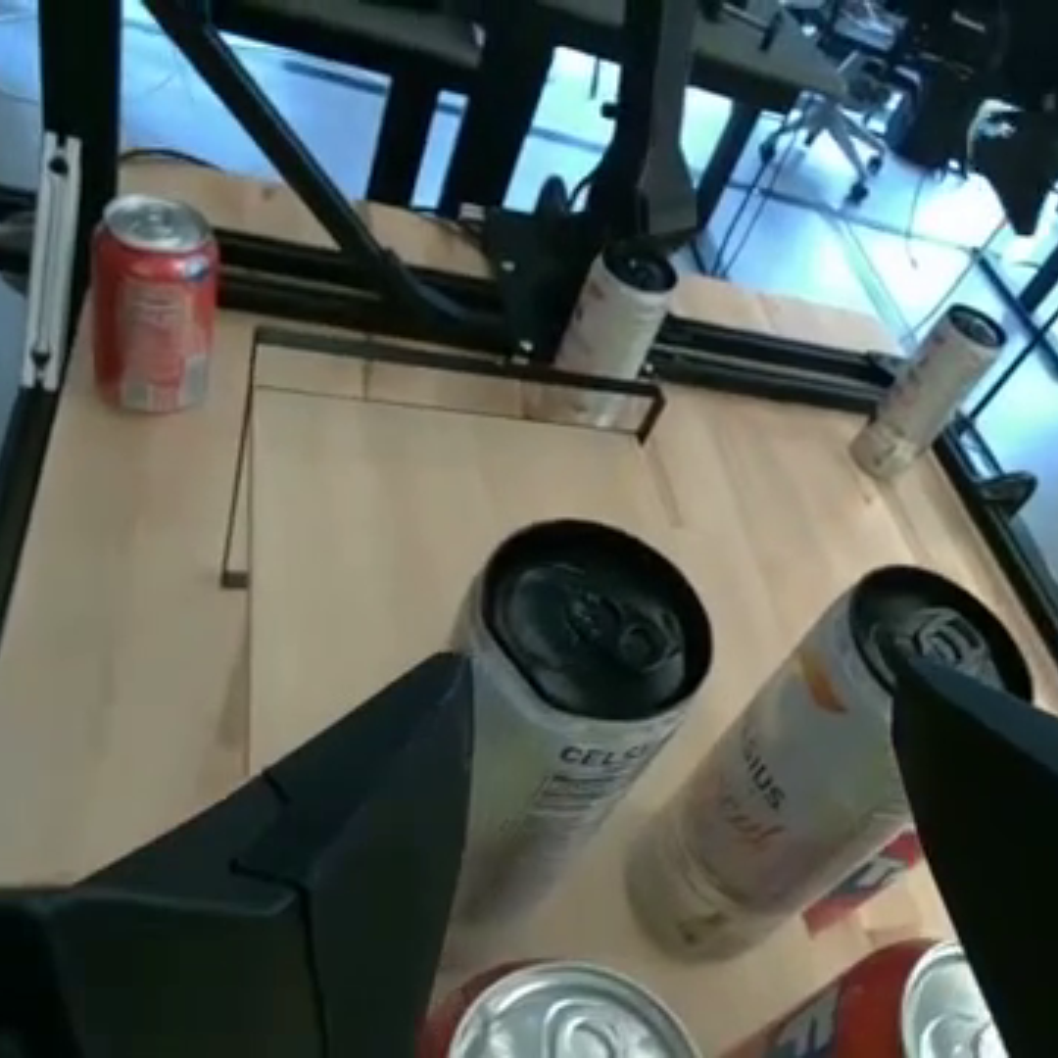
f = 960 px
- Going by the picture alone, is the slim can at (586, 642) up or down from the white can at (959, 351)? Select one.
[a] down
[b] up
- a
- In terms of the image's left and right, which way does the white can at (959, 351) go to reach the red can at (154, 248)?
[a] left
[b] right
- a
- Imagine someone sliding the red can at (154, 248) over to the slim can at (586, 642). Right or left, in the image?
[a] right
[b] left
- a
